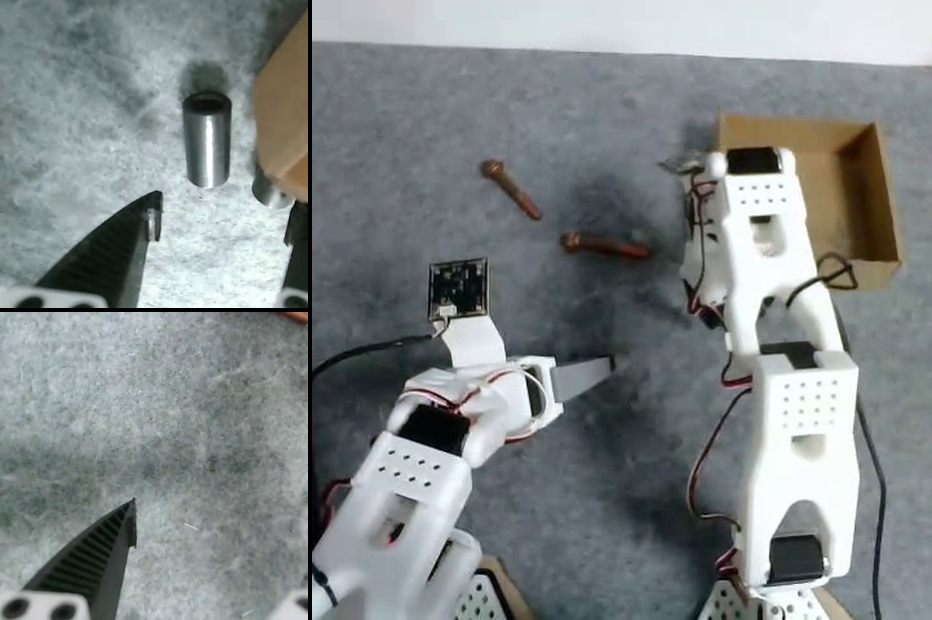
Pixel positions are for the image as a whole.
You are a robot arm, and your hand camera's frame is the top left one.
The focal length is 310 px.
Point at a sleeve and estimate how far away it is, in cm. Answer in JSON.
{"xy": [206, 141], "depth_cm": 11.5}
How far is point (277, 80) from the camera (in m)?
0.095
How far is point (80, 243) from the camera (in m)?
0.092
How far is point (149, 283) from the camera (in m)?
0.199
